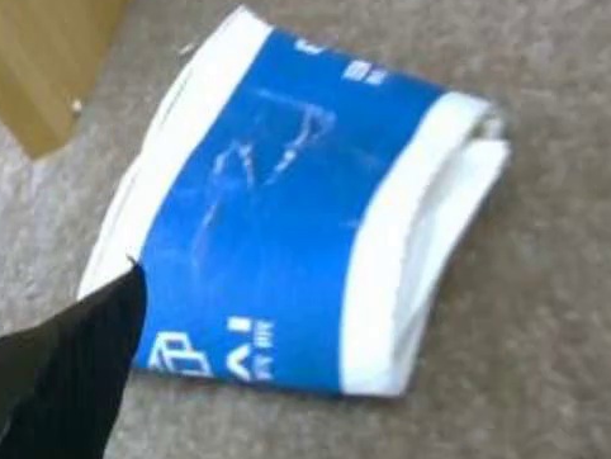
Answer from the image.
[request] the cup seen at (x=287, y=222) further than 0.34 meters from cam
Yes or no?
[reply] No
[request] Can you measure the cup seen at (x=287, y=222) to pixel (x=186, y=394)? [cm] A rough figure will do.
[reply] Close to 5 centimeters.
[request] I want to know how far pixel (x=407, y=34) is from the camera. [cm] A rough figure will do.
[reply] Depth: 24 centimeters.
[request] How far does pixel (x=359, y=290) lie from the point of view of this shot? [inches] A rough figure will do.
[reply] 6 inches from the camera.
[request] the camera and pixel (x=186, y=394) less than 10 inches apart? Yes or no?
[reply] Yes
